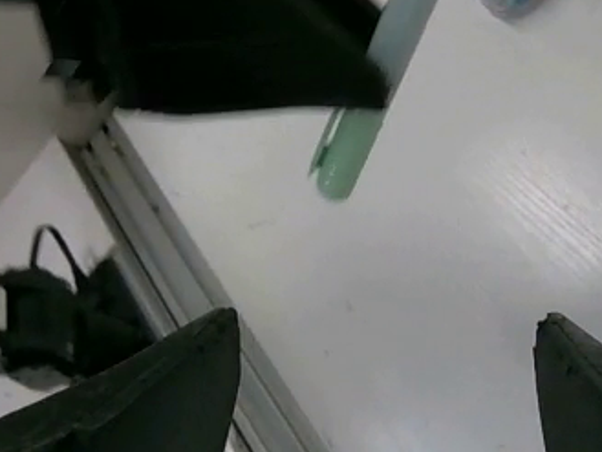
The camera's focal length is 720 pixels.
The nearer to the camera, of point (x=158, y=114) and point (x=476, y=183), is point (x=158, y=114).
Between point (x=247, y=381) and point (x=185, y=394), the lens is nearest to point (x=185, y=394).
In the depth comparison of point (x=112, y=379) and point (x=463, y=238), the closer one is point (x=112, y=379).
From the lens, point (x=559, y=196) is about 48.2 centimeters away.
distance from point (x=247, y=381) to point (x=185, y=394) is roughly 49.9 centimeters
